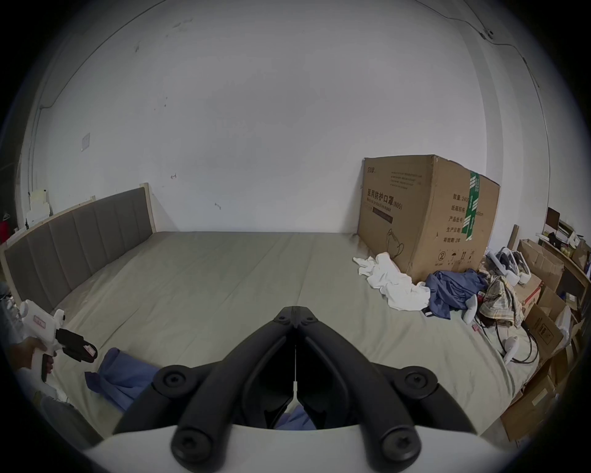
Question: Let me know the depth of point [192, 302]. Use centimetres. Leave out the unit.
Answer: 47.8

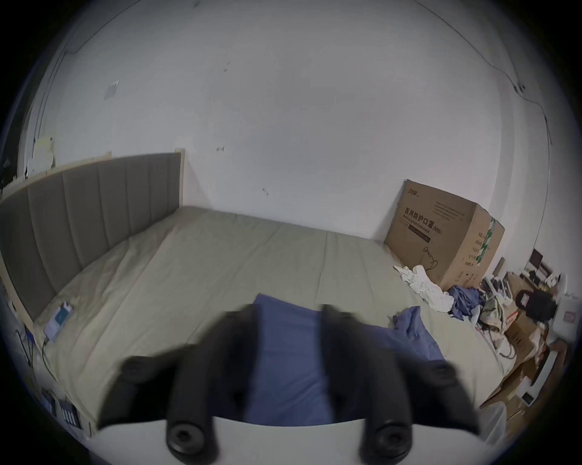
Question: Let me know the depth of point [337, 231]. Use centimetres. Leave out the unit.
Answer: 116.6

